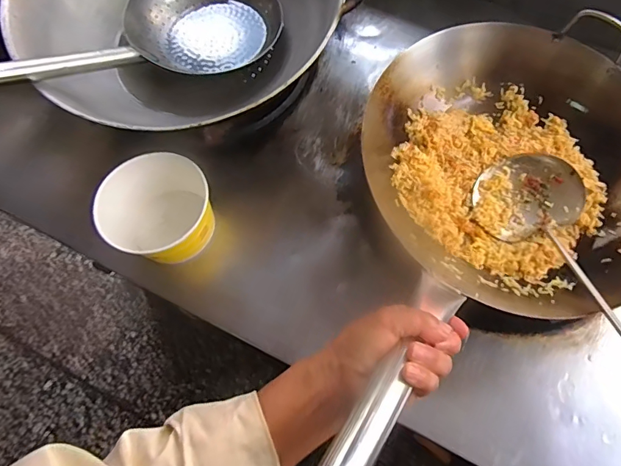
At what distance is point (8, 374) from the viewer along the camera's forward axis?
1195 mm

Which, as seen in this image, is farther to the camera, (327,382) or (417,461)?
(417,461)

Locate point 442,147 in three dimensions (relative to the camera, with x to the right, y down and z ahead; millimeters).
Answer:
(171, -111, 538)

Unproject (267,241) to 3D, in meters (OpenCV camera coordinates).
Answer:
(-0.049, 0.007, 0.547)

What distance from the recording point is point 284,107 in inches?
23.72

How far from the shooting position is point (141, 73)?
0.58 meters

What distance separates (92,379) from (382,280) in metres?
0.95

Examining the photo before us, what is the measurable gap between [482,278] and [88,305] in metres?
1.11

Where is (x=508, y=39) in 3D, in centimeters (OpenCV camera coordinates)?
(25.2, -24.5, 50.4)

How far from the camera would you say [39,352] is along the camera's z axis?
1221 mm

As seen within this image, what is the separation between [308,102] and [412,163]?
189 millimetres

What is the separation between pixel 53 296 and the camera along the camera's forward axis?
1271mm

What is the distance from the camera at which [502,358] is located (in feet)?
1.62

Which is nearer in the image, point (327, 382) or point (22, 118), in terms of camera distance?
point (327, 382)

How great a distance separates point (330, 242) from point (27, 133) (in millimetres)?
421

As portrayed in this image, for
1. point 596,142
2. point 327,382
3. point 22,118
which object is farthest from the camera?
point 22,118

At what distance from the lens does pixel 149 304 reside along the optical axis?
50.02 inches

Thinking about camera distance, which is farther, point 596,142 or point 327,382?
point 596,142

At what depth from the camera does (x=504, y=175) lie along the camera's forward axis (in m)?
0.53

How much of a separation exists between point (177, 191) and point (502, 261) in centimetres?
39.5

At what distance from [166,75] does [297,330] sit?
1.226 ft

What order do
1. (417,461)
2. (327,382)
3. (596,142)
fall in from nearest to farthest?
(327,382)
(596,142)
(417,461)

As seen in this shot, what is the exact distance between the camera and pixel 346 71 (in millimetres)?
619
